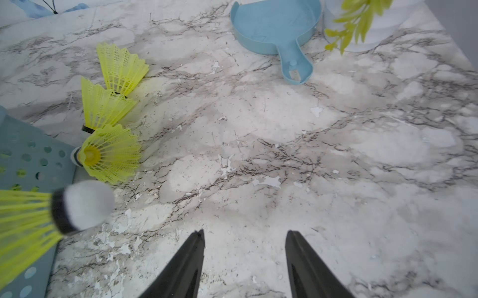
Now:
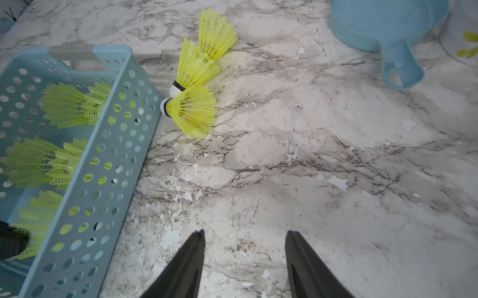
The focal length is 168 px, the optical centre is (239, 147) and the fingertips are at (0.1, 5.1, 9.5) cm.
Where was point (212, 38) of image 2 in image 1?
[117, 71]
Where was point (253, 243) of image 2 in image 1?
[204, 274]
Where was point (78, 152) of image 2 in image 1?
out of view
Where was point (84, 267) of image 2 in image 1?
out of view
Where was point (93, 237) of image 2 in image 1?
out of view
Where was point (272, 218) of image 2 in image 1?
[219, 239]
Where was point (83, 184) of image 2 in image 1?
out of view
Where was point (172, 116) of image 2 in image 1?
[86, 165]
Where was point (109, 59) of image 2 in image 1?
out of view
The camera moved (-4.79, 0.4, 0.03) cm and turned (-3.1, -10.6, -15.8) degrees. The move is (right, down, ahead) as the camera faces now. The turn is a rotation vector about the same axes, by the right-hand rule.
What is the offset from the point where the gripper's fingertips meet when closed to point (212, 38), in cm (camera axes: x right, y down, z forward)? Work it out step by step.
Match in image 1: (117, 71)
Lens distortion: small
Without the rotation = (117, 71) rotated by (3.1, 10.6, 15.8) degrees = (180, 43)
Parallax in x = 180 − 212 = -32 px
Pixels from centre = 180 − 239 = -59 px
Depth = (focal length × move right − pixels from centre × move ahead) ÷ parallax = (168 × (-4.79) − (-59) × 0.03) ÷ (-32) = (-804.72 − (-1.77)) ÷ (-32) = -802.95 ÷ (-32) = 25.1 cm
Right of the camera ≈ -4.2 cm
Down from the camera ≈ -15.3 cm
Offset = (right, down, depth) − fingertips = (-4.2, -15.3, 25.1) − (0.1, 5.1, 9.5) = (-4.3, -20.4, 15.6) cm
If I closed now, would that point be between the fingertips? no
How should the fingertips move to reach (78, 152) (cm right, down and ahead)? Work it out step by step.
Match in image 1: out of view, so can't triangulate
Estimated depth ≈ 22.9 cm
Right of the camera ≈ -22.2 cm
Down from the camera ≈ 0.6 cm
Offset = (right, down, depth) − fingertips = (-22.2, 0.6, 22.9) − (0.1, 5.1, 9.5) = (-22.3, -4.5, 13.4) cm
If I closed now, would that point be between the fingertips? no
